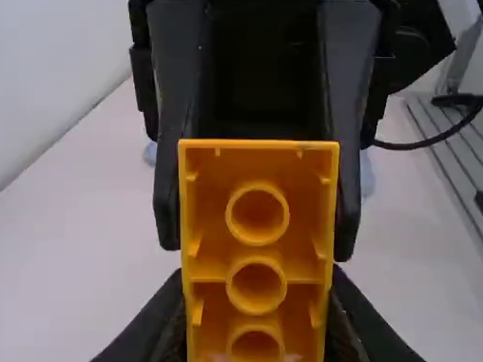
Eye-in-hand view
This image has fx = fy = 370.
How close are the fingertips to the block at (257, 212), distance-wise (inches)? I estimate 1.0 inches.
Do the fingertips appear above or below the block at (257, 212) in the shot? In the shot, the fingertips are below the block at (257, 212).
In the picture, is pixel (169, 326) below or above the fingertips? In the picture, pixel (169, 326) is below the fingertips.
